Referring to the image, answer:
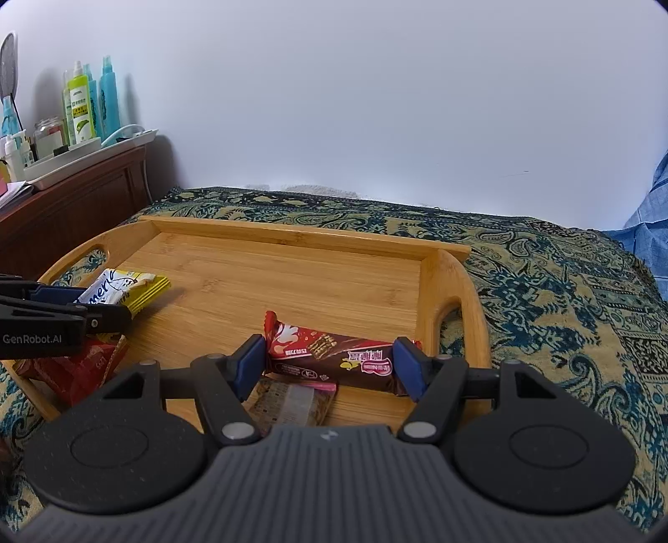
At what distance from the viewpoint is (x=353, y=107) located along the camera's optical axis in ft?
1.419

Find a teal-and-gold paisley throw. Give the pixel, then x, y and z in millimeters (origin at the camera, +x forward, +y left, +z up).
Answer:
[564,293], at (219, -207, -24)

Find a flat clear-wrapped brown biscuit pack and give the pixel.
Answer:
(292, 401)

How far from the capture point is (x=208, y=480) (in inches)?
1.60

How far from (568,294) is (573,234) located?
0.181 metres

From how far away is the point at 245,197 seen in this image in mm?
450

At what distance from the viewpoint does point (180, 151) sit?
548 mm

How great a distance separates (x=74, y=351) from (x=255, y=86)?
1.564ft

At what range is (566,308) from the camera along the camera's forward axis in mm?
207

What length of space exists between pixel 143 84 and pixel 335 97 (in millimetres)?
417

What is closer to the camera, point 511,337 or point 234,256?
point 511,337

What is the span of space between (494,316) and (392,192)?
0.319 metres

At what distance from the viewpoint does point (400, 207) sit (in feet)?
1.414

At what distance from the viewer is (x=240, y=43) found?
40.9 centimetres

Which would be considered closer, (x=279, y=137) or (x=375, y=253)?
(x=375, y=253)

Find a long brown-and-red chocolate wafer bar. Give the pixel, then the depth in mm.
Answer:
(334, 355), 139 mm

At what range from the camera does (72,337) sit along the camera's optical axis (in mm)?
116

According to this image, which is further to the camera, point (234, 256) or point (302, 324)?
point (234, 256)

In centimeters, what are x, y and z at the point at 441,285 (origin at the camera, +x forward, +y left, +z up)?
(20.7, -7.7, -1.4)

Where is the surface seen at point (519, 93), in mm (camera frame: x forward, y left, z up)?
(347, -281, 256)
